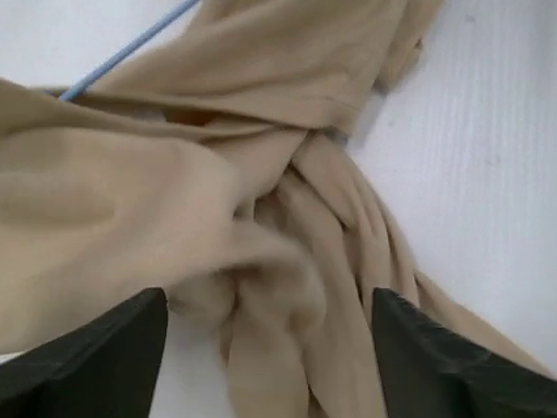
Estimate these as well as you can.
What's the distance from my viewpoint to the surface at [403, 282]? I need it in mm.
290 millimetres
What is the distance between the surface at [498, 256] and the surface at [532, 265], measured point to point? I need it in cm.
1.9 centimetres
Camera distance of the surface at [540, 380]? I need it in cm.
7.9 centimetres
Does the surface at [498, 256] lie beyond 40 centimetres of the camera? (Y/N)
N
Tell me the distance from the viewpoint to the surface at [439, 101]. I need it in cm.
31.2 centimetres
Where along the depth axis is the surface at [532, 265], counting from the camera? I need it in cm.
29.0 centimetres
